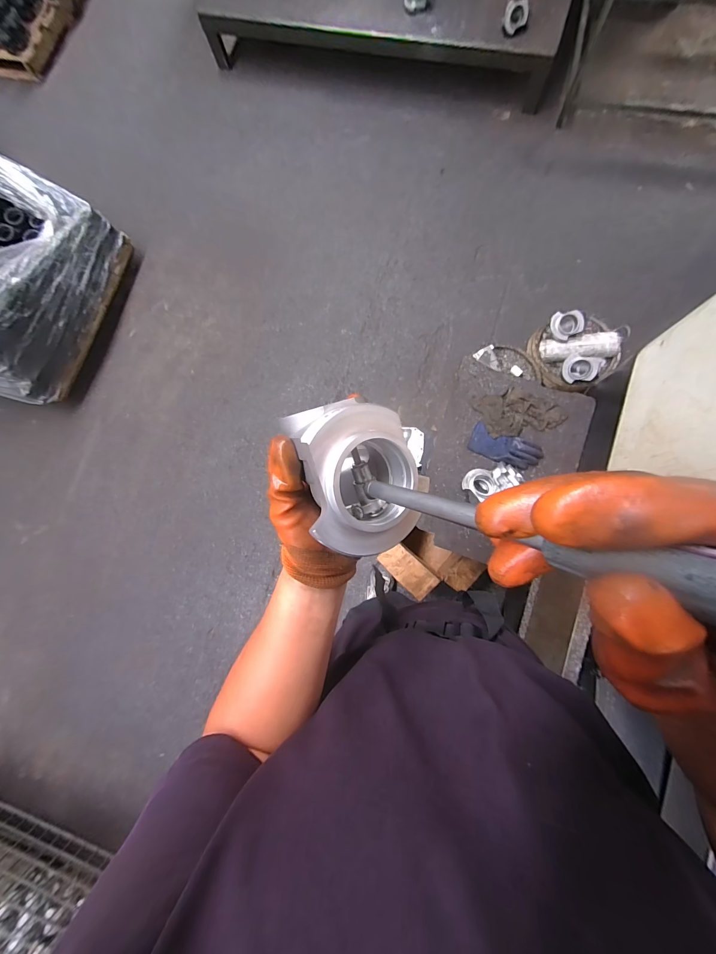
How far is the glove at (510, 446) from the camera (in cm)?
113.7
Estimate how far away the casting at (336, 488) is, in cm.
28.0
